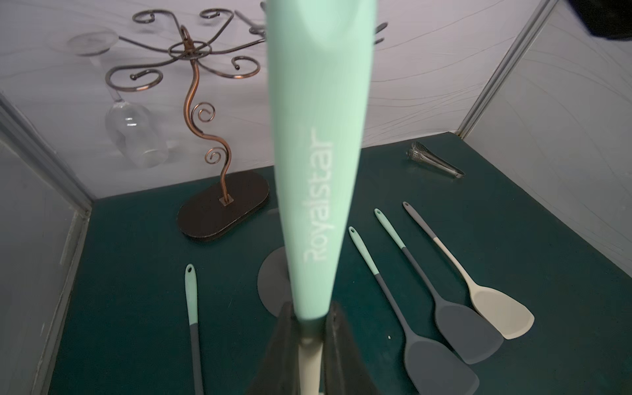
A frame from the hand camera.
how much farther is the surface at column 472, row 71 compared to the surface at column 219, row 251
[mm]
221 mm behind.
